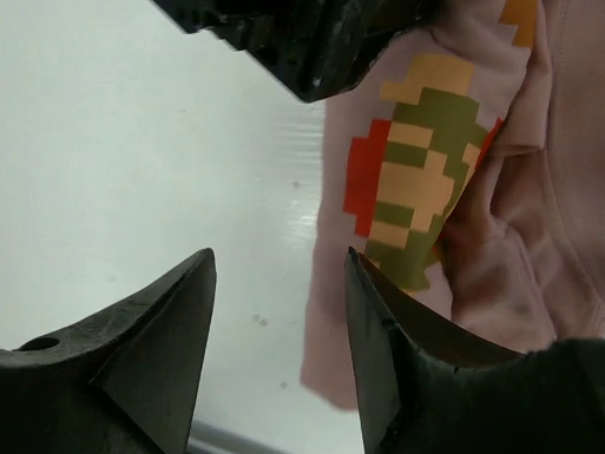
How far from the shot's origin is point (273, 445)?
0.29 metres

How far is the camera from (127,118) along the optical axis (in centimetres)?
27.7

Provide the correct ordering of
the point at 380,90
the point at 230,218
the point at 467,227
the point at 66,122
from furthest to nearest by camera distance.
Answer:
the point at 66,122, the point at 230,218, the point at 467,227, the point at 380,90

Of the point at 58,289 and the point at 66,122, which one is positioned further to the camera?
the point at 58,289

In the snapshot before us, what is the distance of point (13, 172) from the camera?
338mm

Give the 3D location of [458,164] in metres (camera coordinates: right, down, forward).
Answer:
(0.053, -0.021, 0.159)

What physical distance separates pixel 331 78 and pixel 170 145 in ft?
0.59

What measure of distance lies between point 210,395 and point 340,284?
15.9 cm

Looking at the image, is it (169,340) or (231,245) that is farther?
(231,245)

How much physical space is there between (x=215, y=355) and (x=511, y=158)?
0.20 meters

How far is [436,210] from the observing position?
0.16 m

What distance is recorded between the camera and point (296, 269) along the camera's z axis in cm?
25.0

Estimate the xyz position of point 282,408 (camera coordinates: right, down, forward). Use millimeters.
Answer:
(-12, 107, 277)

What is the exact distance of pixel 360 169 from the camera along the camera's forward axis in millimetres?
171

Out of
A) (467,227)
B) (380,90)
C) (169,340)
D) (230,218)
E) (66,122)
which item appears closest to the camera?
(169,340)

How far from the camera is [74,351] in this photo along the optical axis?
71 millimetres

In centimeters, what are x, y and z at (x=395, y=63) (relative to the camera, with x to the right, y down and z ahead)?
(3.2, -5.7, 15.9)

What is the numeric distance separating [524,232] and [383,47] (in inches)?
3.81

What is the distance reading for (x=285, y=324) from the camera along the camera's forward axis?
26.2cm

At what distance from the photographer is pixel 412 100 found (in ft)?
0.52

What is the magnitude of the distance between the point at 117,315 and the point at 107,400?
2.7cm

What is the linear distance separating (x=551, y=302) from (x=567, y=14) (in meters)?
0.11

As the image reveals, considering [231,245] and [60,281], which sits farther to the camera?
[60,281]
